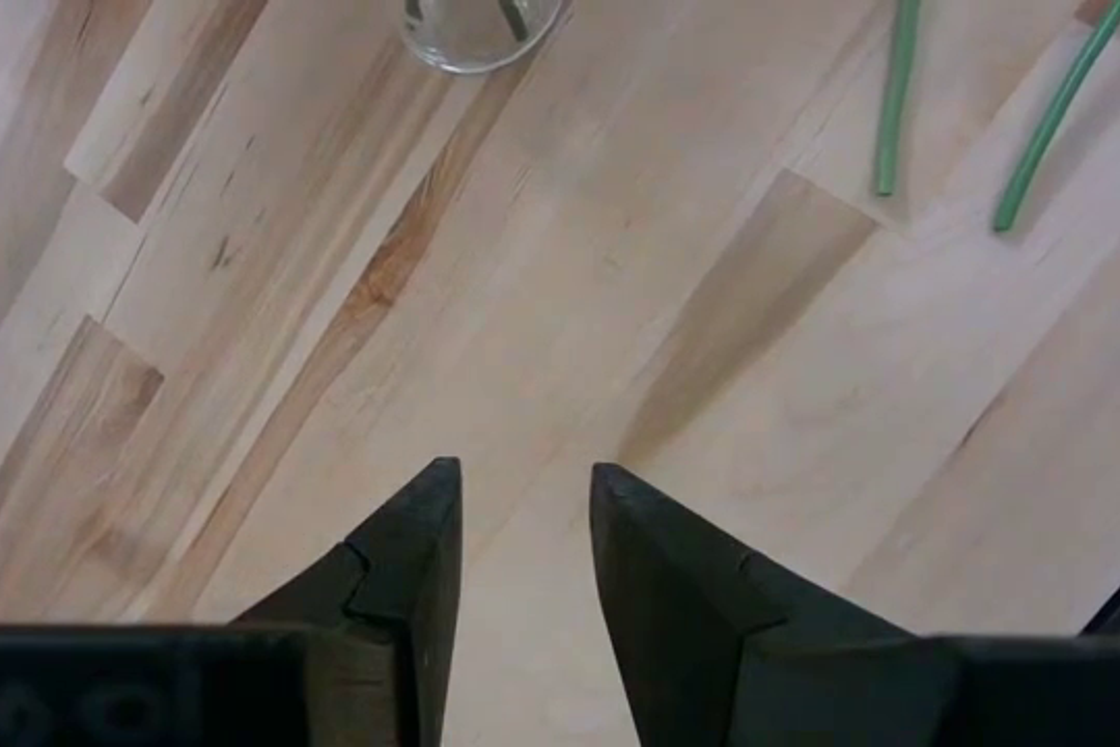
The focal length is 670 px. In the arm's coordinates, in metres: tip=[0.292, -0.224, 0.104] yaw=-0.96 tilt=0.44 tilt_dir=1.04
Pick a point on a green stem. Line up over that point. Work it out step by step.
Green stem: at (1015, 196)
Spot straight below the gripper: (571, 456)
Error right in the picture ≈ 0.121 m
Error up in the picture ≈ 0.073 m
Picture right, in the arm's axes = (cos(yaw), sin(yaw)) = (cos(-0.96), sin(-0.96)) = (0.574, -0.819)
Picture up, in the arm's axes = (-sin(yaw), cos(yaw)) = (0.819, 0.574)
Move = error right × picture right + error up × picture up = 0.121 × (0.574, -0.819) + 0.073 × (0.819, 0.574) = (0.129, -0.057) m
Goal = tip + move = (0.292, -0.224) + (0.129, -0.057) = (0.421, -0.281) m
Length of the move = √(0.129² + (-0.057)²) = 0.141 m
Lined up before the move (within 0.02 m)? 0.141 ≥ 0.02, so no
